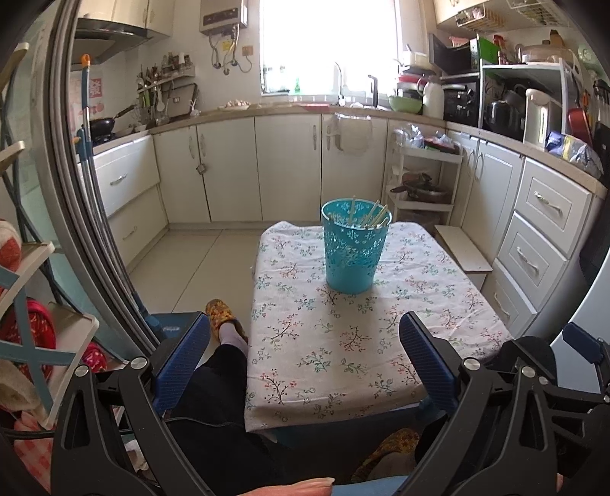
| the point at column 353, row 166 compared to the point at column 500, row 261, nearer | the point at column 500, row 261 |
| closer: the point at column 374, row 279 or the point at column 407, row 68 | the point at column 374, row 279 |
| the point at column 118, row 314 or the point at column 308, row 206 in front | the point at column 118, row 314 |
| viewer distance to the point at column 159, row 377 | 0.062 metres |
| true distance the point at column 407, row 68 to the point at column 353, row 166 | 0.868 metres |
